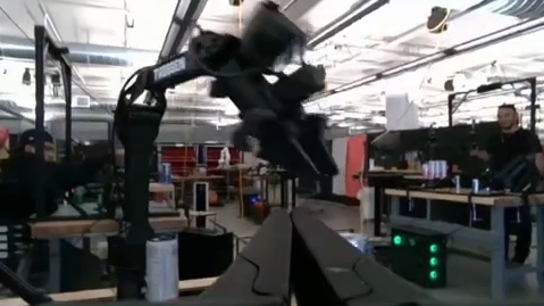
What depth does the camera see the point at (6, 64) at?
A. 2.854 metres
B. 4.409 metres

B.

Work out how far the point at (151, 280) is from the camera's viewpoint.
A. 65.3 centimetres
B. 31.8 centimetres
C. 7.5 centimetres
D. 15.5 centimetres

A.

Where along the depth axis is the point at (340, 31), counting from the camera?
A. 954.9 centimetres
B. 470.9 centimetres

B.

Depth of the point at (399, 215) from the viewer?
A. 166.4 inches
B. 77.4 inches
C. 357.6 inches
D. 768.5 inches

A.

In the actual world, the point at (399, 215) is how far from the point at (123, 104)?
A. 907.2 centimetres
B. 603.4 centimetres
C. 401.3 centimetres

C.

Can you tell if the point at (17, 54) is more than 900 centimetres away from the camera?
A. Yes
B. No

B.

